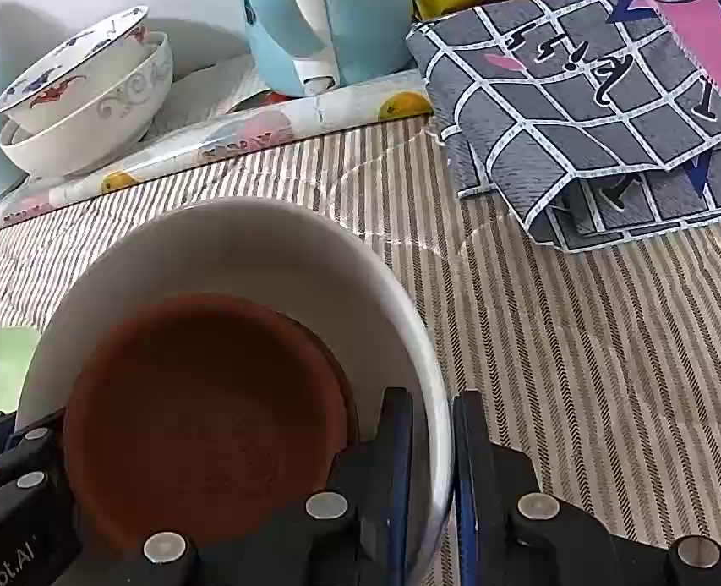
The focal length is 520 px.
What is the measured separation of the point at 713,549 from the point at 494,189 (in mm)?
265

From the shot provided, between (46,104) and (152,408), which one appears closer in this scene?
(152,408)

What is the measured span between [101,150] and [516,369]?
37.9 centimetres

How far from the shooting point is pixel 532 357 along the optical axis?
241 mm

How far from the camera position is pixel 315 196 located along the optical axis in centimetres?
34.6

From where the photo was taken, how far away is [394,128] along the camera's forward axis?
0.366m

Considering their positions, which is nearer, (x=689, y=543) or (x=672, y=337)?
(x=689, y=543)

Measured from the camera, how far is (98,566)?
105 mm

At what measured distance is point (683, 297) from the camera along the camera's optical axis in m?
0.235

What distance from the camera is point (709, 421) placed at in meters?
0.197

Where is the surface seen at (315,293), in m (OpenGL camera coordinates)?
(-0.011, 0.000, -0.133)

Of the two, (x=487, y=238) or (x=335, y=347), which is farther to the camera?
(x=487, y=238)

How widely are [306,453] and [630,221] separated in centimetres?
22.9

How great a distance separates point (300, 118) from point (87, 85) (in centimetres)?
19.5

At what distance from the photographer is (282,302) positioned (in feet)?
0.459

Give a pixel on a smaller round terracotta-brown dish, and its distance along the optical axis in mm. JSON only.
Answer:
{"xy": [206, 415], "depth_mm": 130}

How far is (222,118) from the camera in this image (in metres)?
0.393

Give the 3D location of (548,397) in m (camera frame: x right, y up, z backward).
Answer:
(0.085, -0.049, -0.226)
